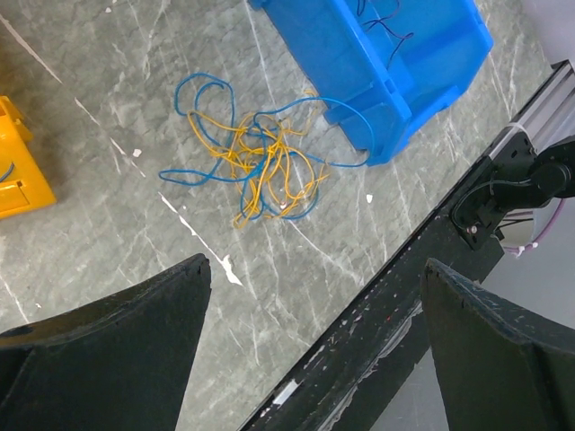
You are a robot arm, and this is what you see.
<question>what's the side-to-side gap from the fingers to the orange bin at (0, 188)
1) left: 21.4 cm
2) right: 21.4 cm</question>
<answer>1</answer>
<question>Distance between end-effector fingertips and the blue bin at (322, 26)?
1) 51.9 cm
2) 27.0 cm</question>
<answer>2</answer>
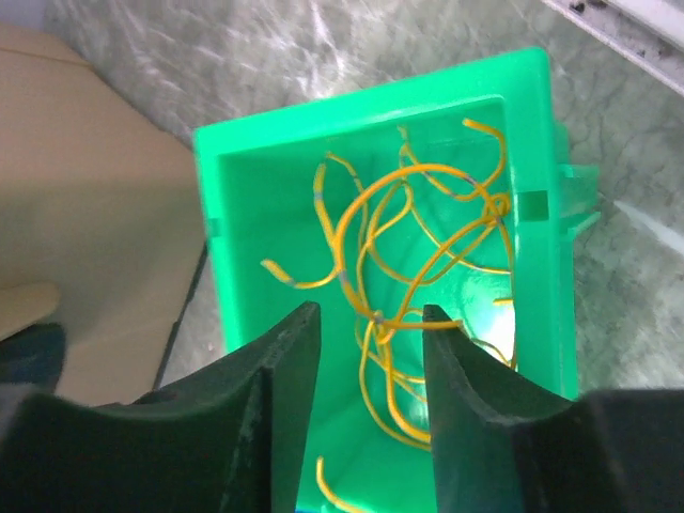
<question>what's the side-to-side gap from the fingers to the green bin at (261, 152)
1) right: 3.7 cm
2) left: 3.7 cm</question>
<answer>2</answer>
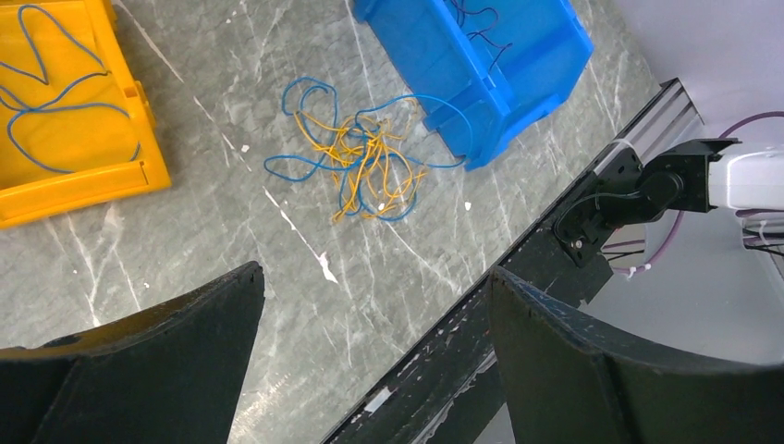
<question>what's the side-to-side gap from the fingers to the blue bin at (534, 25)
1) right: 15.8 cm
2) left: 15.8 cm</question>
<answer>1</answer>
